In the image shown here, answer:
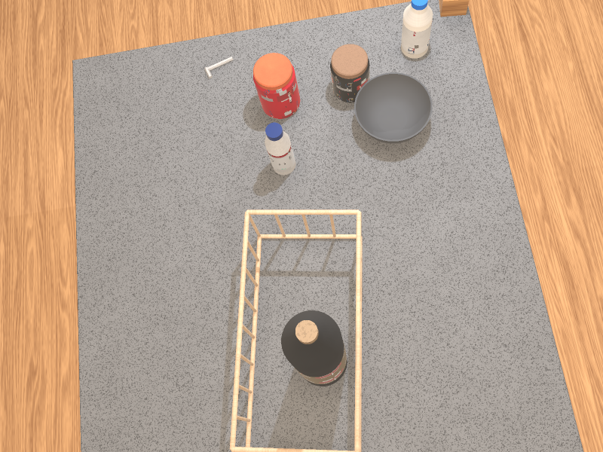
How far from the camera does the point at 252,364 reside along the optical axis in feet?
3.852

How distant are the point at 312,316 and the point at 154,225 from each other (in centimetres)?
47.7

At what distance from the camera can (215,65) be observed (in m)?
1.389

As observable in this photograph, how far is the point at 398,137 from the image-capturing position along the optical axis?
1294mm

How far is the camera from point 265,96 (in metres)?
1.256

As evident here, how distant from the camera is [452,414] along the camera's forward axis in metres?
1.130

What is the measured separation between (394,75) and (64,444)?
1.558 m

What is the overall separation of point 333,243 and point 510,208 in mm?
334

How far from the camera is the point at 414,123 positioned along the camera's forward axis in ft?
4.264

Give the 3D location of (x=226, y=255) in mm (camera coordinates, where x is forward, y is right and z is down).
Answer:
(1260, -142, 56)

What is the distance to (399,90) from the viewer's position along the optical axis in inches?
51.64

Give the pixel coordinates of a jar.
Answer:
(277, 85)

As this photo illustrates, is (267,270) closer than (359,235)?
No

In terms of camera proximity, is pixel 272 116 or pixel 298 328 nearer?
pixel 298 328

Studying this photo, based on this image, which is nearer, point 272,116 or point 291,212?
point 291,212

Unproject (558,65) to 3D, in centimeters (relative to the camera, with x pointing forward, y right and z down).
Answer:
(233.4, 90.1, -56.3)

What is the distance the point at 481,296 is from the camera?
1.189 m

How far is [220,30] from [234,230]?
4.799 feet
